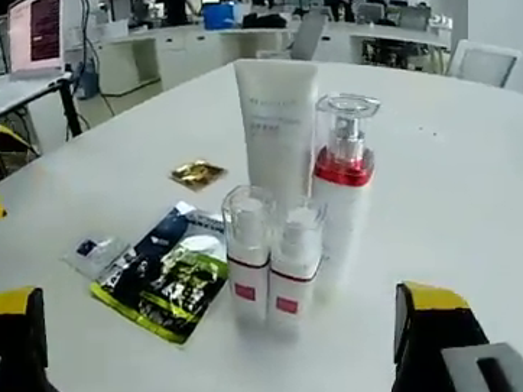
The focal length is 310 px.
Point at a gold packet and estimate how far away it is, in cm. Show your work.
Position in the image: (197, 175)
Edge pixels: (179, 183), (216, 165)
Apparent span = sqrt((216 - 179)**2 + (183 - 165)**2) = 41 px
True span ~ 6.3 cm
Depth = focal length * true span / apparent span = 310 * 6.3 / 41 = 47.6 cm
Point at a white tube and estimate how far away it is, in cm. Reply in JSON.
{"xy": [276, 90], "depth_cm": 19.6}
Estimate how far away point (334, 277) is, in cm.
21.9
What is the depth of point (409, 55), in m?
2.75
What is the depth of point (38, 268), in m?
0.29
